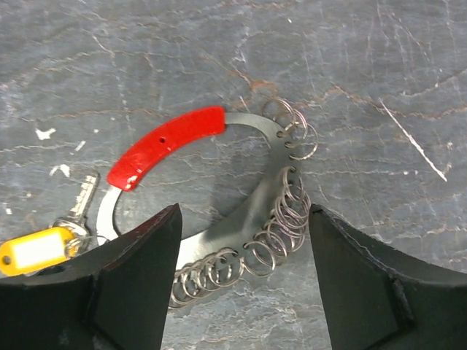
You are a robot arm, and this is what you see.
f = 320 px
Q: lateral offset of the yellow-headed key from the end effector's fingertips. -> 12.7 cm to the left.
